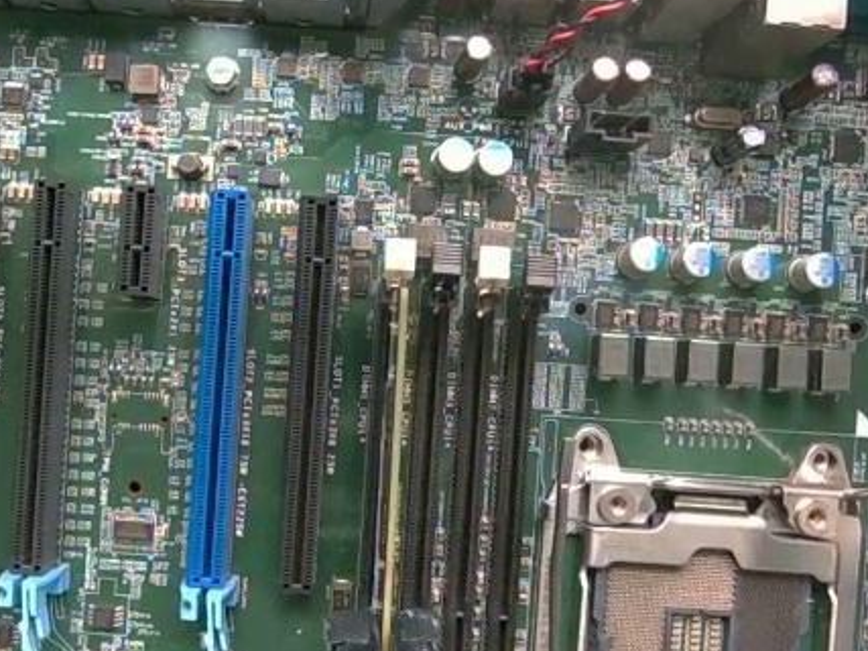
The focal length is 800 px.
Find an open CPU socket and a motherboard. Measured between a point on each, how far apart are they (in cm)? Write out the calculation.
Open CPU socket: pixel (700, 623), depth ≈ 18.8 cm
Motherboard: pixel (131, 135), depth ≈ 19.1 cm
Offset in the image plane ≈ 17.8 cm
Depth offset = 19.1 − 18.8 = 0.3 cm
Straight-line distance = √(offset in the image plane² + depth offset²) = √(17.8² + 0.3²) = 17.8 cm
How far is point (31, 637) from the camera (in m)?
0.176
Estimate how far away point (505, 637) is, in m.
0.187
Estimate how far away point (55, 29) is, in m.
0.190
